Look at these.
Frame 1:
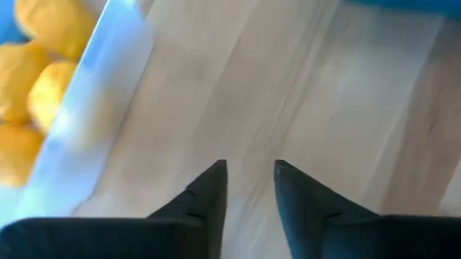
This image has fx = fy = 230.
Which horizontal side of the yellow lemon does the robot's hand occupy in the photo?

Right

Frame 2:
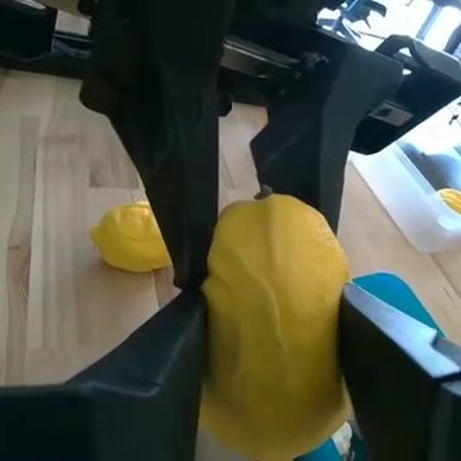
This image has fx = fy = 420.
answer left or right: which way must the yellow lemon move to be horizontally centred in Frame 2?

Right

